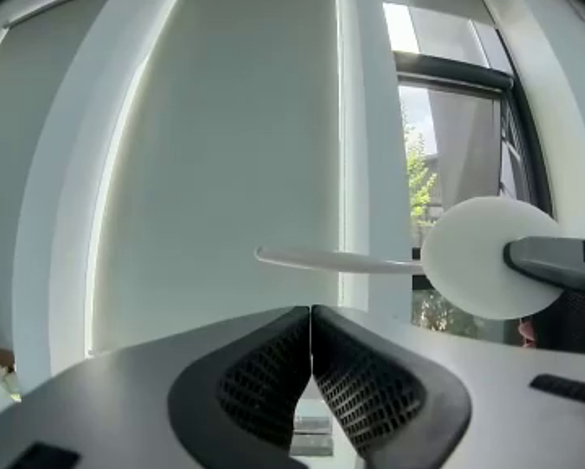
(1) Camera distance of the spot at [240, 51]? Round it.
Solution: 79 cm
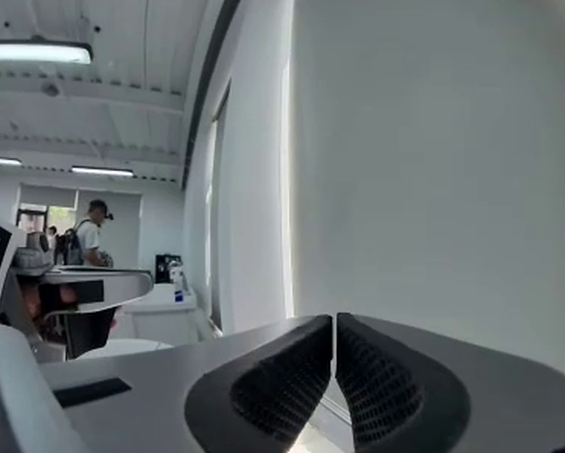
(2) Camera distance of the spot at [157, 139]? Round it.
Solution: 400 cm
